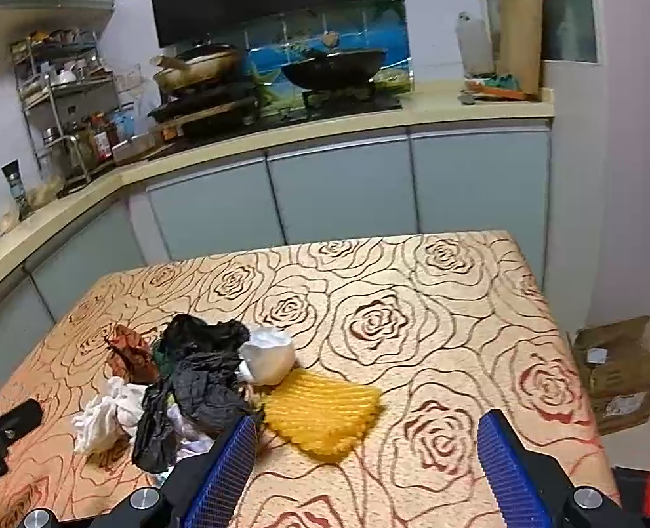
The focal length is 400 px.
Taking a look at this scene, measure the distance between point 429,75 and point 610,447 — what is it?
1375 millimetres

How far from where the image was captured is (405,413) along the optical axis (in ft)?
0.878

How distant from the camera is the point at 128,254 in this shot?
1068 mm

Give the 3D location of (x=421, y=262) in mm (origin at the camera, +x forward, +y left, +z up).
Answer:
(457, -110, 3)

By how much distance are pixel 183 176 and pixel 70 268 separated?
392 mm

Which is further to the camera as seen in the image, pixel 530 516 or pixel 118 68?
pixel 118 68

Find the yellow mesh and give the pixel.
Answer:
[325,412]

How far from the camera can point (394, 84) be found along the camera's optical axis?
4.525 feet

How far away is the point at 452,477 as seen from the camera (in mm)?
211

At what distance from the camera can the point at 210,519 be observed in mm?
75

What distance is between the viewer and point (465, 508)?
19.0cm

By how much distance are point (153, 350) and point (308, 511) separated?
0.623 ft

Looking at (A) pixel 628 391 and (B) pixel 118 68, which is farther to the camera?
(B) pixel 118 68

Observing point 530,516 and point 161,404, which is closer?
point 530,516

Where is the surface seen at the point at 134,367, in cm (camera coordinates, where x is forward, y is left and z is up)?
(29.6, 15.8, -7.9)

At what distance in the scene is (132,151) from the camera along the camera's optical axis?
1257mm

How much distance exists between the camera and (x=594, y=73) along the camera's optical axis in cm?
64.0

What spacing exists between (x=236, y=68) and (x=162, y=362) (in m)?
1.115
